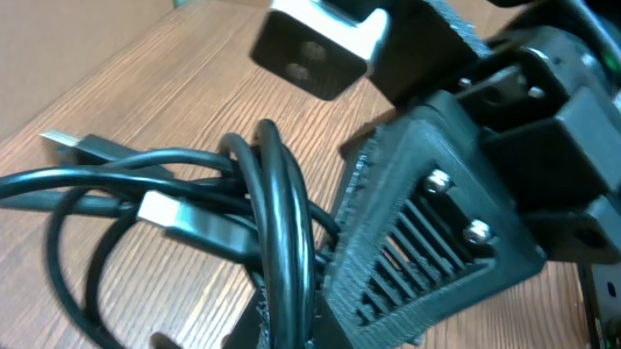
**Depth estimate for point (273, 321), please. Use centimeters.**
The depth is 7 cm.

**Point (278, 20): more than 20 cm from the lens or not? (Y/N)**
N

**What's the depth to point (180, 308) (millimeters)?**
The depth is 365 mm.

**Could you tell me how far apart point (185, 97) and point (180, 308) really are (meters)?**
Close to 0.35 m.

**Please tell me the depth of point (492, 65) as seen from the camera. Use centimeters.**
The camera is 12 cm from point (492, 65).

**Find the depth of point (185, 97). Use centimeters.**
Its depth is about 59 cm.

